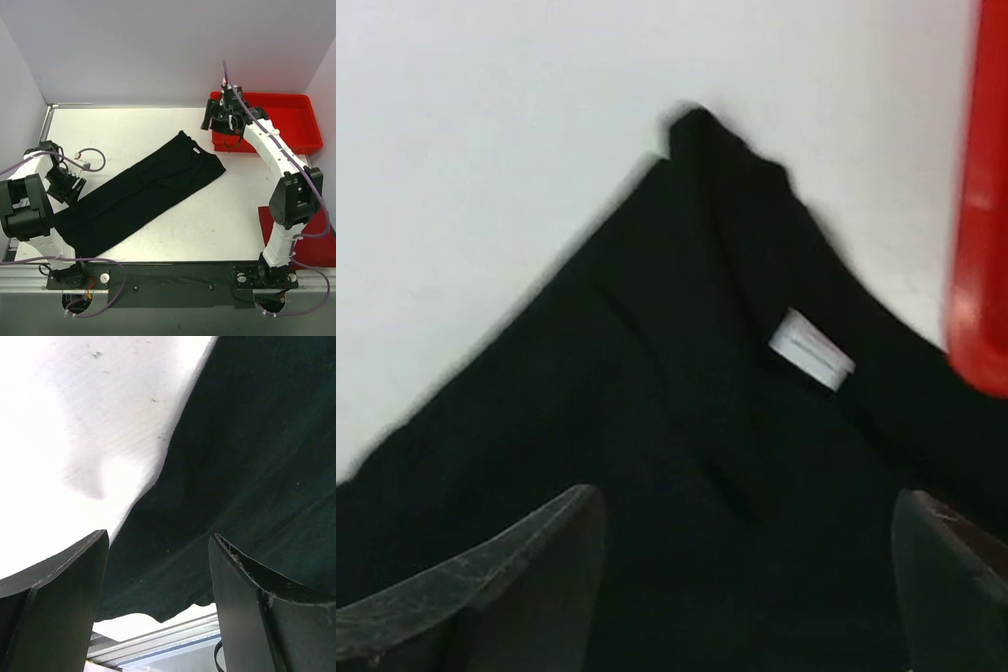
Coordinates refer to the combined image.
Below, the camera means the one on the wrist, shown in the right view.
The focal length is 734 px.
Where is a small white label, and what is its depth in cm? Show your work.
Pixel: (811, 349)
Edge pixels: (779, 326), (846, 377)
Apparent size = √((846 - 779)² + (377 - 326)²) = 84 px
Actual size ≈ 3.8 cm
Distance from the camera = focal length · actual size / apparent size = 734 · 3.8 / 84 = 33.2 cm
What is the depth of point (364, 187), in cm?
39.1
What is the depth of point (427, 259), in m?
0.384
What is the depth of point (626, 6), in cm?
33.3
